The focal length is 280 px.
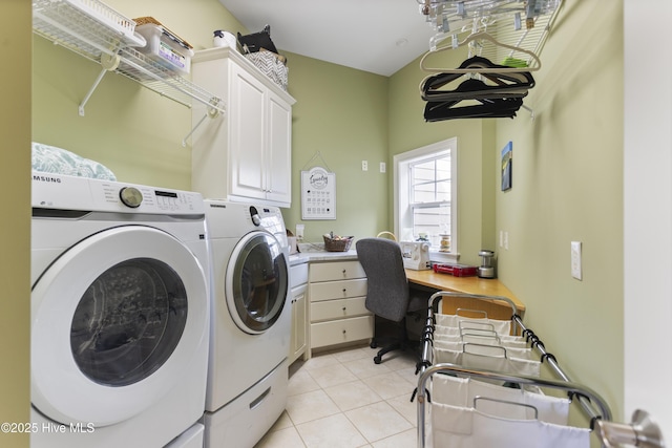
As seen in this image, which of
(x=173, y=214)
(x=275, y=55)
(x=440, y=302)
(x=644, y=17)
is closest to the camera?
(x=644, y=17)

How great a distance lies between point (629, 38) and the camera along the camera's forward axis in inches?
15.8

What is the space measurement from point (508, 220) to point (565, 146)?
960 mm

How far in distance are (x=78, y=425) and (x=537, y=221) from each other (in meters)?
1.72

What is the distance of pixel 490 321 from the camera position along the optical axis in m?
1.17

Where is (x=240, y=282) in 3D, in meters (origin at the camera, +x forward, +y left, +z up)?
(1.30, 0.45, -0.28)

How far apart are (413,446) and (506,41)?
2253mm

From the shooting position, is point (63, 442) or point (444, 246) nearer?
point (63, 442)

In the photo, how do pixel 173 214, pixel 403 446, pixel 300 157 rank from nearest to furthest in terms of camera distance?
pixel 173 214 < pixel 403 446 < pixel 300 157

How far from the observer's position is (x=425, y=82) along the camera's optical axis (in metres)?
1.13

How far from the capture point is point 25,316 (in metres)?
0.44

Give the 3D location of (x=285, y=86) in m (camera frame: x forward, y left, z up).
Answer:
(2.54, 0.47, 1.26)

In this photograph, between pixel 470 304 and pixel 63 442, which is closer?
pixel 63 442

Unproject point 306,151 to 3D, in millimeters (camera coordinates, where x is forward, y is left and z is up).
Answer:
(3000, 326, 788)

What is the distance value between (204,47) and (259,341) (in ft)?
6.94

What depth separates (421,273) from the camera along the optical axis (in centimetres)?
249

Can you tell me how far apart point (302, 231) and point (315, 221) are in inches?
7.2

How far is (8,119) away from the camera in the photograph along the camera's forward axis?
41cm

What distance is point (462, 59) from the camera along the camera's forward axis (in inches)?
93.8

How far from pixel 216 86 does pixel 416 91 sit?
203 cm

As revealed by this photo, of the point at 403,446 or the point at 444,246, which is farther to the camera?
the point at 444,246

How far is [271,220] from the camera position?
160 centimetres

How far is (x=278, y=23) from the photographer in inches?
96.7
